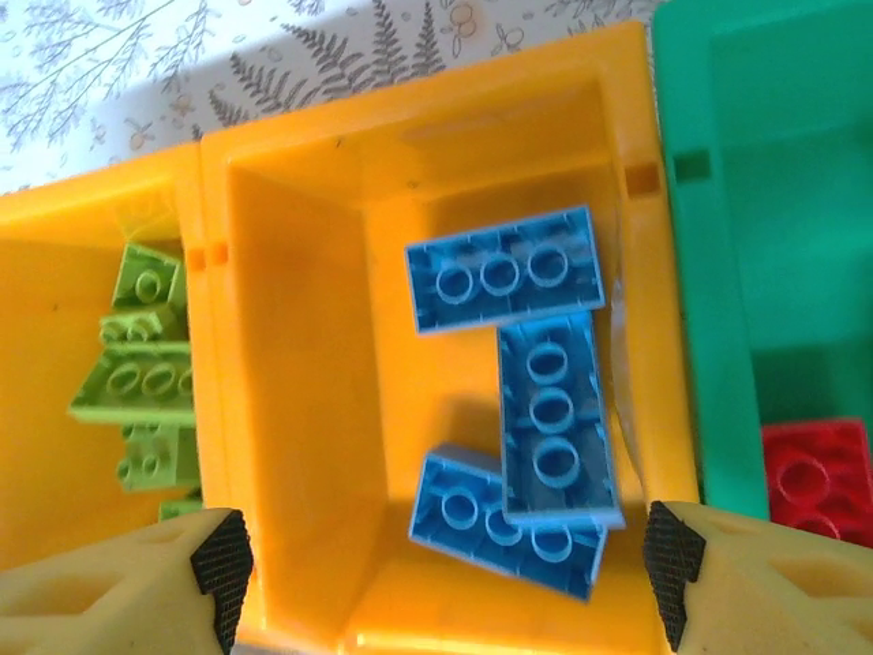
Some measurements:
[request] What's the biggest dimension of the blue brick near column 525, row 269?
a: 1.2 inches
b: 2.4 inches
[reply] b: 2.4 inches
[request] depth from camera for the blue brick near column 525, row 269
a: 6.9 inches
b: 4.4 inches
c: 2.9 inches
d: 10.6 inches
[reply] a: 6.9 inches
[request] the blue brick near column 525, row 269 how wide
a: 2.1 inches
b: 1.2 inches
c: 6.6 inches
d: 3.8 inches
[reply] b: 1.2 inches
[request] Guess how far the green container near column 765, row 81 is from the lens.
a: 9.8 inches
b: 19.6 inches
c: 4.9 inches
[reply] c: 4.9 inches
